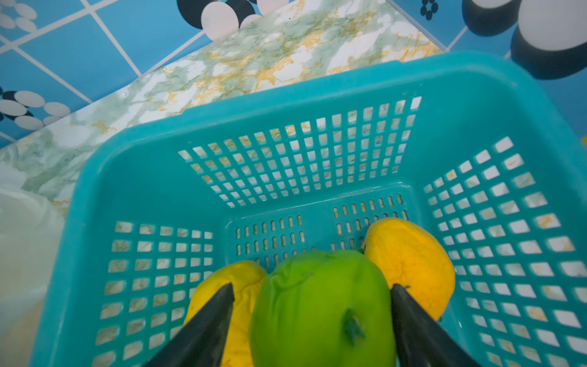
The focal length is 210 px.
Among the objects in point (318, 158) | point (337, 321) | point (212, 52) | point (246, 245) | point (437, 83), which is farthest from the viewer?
point (212, 52)

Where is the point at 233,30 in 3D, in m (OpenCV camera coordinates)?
(-0.125, -0.225, 0.332)

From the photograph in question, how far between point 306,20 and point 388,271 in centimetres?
32.1

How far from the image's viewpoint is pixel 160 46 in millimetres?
303

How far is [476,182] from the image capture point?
0.452ft

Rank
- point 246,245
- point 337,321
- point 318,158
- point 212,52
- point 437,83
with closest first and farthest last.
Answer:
1. point 337,321
2. point 437,83
3. point 318,158
4. point 246,245
5. point 212,52

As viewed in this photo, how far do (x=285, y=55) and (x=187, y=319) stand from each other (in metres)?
0.285

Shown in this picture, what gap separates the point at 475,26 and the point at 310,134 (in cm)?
29.7

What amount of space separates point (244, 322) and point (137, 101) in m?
0.307

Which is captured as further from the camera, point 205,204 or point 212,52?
point 212,52

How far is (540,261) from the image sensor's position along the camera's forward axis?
10.7 centimetres

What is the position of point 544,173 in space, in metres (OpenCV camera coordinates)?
(0.116, -0.002, 0.101)

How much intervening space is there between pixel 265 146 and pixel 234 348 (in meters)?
0.112

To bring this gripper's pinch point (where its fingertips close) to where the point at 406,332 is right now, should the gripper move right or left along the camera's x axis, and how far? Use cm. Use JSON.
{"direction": "right", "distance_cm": 3.7}

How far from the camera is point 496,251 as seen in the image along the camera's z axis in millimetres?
129

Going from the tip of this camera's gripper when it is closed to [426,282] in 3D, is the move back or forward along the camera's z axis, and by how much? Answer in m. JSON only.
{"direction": "forward", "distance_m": 0.028}

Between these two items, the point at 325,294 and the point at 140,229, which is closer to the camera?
the point at 325,294

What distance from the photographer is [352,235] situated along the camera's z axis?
189 mm

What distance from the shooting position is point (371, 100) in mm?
125

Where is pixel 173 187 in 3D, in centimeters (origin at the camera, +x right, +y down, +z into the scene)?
(-10.0, 0.7, 15.0)

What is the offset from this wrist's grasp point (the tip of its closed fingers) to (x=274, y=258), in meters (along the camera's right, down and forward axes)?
(-0.031, 0.021, 0.096)

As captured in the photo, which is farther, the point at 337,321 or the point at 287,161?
the point at 287,161

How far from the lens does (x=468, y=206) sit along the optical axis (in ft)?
0.479

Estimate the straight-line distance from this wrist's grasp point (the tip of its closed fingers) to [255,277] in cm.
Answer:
5.5

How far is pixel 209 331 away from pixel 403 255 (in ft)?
0.359

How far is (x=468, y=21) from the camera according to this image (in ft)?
0.893

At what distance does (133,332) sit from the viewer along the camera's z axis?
117mm
